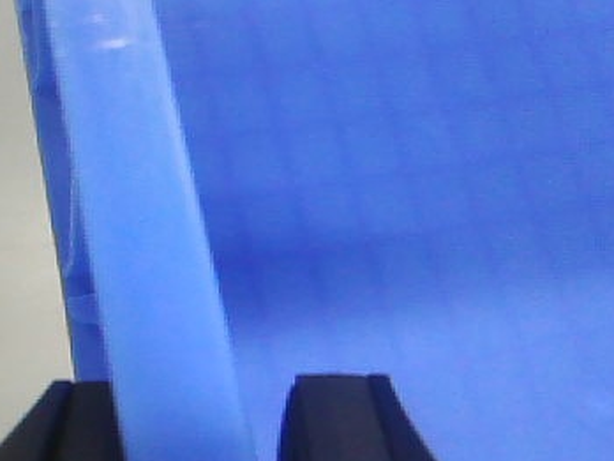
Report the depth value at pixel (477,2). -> Roughly 33.6cm from the viewpoint.
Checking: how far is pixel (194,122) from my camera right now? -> I'd estimate 29.5cm.
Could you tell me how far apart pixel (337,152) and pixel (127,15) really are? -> Straight line: 20.3cm.
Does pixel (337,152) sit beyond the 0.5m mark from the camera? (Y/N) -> N
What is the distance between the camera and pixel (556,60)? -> It's roughly 33.9cm from the lens.
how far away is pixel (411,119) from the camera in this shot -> I'd estimate 31.8cm.
